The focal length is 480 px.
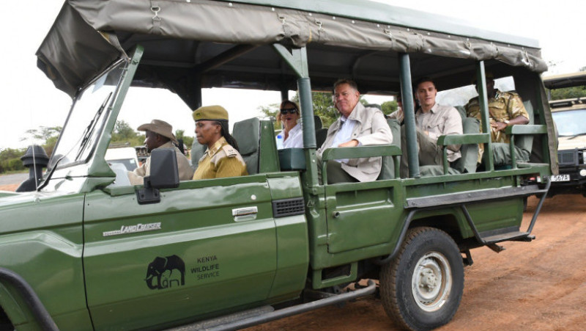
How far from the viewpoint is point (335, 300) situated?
356 cm

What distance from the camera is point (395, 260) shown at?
13.1 feet

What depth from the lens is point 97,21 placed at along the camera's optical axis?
2.71 m

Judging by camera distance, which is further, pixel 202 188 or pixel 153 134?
pixel 153 134

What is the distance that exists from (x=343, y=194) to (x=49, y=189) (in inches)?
81.5

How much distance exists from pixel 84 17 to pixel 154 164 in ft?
3.13

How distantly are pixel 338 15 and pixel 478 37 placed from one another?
169 centimetres

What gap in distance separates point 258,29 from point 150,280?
1.76 metres

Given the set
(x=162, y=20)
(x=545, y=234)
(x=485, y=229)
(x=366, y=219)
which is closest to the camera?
(x=162, y=20)

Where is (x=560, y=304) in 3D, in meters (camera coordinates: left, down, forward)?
(-2.55, 1.33, 4.54)

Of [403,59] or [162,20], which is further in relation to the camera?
[403,59]

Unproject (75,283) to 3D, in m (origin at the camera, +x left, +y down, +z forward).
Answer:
(1.17, 0.63, 2.56)

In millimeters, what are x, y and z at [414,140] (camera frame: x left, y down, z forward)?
(-1055, -215, 4121)

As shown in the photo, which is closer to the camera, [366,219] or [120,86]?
[120,86]

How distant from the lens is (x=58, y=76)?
388cm

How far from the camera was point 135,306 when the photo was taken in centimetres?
276

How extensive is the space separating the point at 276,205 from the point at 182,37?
1.25 meters

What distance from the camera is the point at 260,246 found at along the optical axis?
3.17m

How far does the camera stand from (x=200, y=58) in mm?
4785

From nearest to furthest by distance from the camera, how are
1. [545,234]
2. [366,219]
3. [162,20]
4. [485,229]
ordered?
[162,20]
[366,219]
[485,229]
[545,234]

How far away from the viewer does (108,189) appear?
274cm

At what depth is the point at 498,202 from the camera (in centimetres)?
472

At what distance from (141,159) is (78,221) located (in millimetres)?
8580
